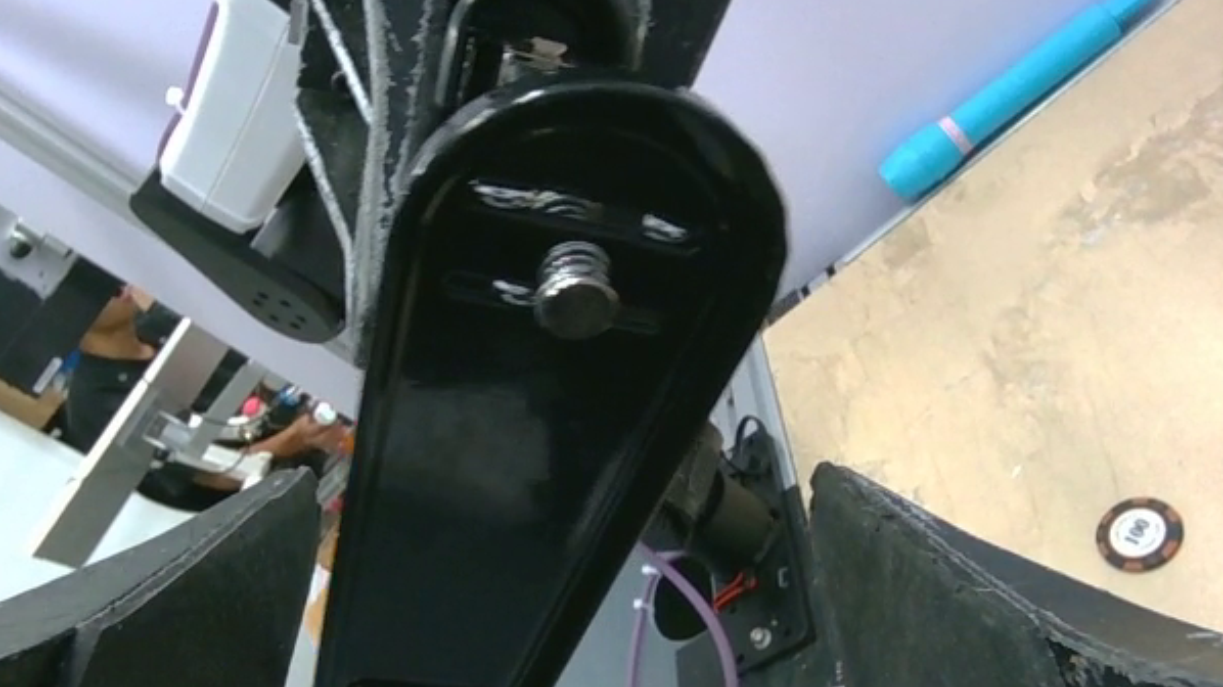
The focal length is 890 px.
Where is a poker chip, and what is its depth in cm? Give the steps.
Pixel: (1144, 524)
Edge pixels: (1140, 499), (1140, 571)
Apparent span = 571 - 499 = 72 px
Real span ≈ 3.7 cm
Depth = focal length * real span / apparent span = 890 * 3.7 / 72 = 45.7 cm
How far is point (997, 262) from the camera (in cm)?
62.8
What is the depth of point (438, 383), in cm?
9.2
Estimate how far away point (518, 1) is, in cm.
12.4
